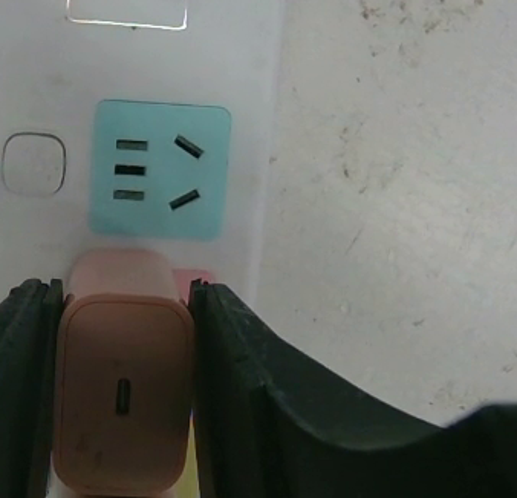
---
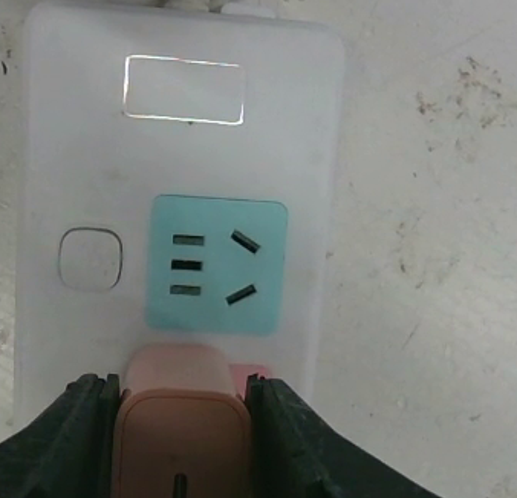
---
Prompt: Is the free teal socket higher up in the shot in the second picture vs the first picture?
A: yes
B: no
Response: B

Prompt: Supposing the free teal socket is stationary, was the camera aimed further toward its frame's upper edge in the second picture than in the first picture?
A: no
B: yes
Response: B

